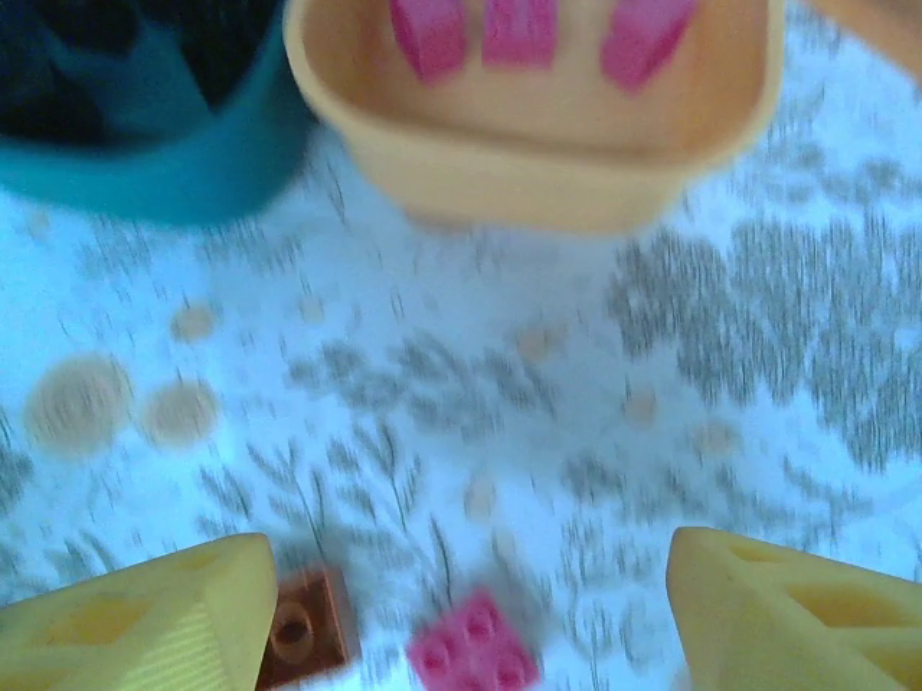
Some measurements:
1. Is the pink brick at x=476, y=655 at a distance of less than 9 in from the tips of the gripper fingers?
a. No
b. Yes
b
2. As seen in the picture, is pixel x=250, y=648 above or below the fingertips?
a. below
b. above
a
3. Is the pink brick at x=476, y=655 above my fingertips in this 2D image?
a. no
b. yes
a
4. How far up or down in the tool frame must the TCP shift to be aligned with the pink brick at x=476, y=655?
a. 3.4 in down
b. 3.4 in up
a
